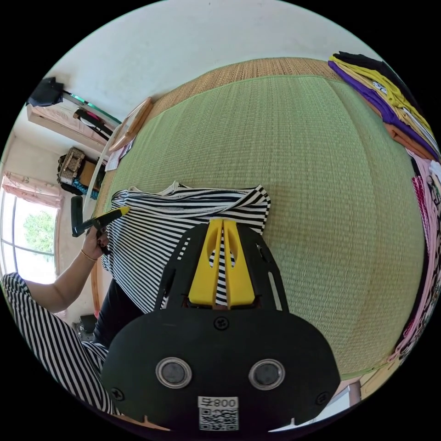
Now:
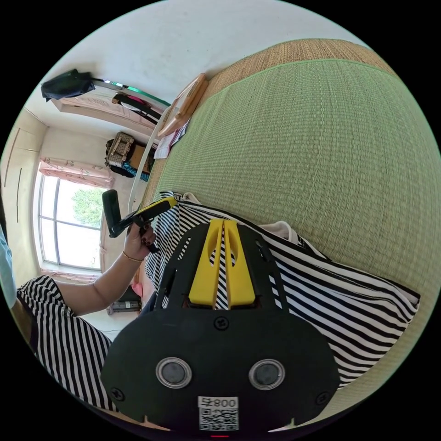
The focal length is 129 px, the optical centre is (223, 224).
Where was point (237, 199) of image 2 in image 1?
[158, 180]
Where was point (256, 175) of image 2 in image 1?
[168, 165]
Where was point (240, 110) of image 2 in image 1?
[166, 130]
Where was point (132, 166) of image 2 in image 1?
[81, 182]
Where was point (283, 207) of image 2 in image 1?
[177, 176]
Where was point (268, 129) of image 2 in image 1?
[176, 140]
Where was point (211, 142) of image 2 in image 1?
[147, 153]
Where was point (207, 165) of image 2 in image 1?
[145, 167]
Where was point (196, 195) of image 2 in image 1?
[137, 187]
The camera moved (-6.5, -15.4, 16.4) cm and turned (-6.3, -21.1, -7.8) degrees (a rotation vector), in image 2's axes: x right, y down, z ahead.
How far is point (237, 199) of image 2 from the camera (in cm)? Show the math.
Same point in image 1: (158, 180)
Lens distortion: too large to triangulate
Depth by eye ≈ 23.5 cm
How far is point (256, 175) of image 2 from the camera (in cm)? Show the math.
Same point in image 1: (168, 165)
Lens distortion: too large to triangulate
Depth by eye ≈ 21.0 cm
